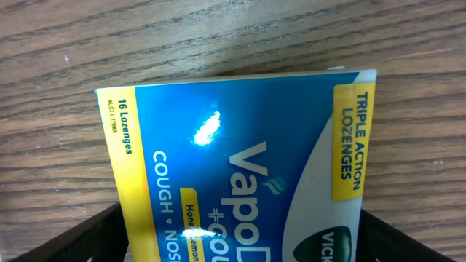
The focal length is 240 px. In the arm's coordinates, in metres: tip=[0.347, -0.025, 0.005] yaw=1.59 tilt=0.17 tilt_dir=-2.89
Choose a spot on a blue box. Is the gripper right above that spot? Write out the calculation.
Blue box: pixel (233, 153)
Going straight down, the gripper lands at: (230, 216)
Gap right in the image ≈ 0.002 m
Gap up in the image ≈ 0.035 m
Image right, in the arm's axes = (cos(yaw), sin(yaw)) = (cos(1.59), sin(1.59)) = (-0.019, 1.000)
Image up, in the arm's axes = (-sin(yaw), cos(yaw)) = (-1.000, -0.019)
Move = gap right × image right + gap up × image up = 0.002 × (-0.019, 1.000) + 0.035 × (-1.000, -0.019) = (-0.035, 0.001) m
Target = tip + move = (0.347, -0.025) + (-0.035, 0.001) = (0.312, -0.024) m
Distance to move = √((-0.035)² + 0.001²) = 0.035 m
Lined up (within 0.02 m)? 0.035 ≥ 0.02, so no
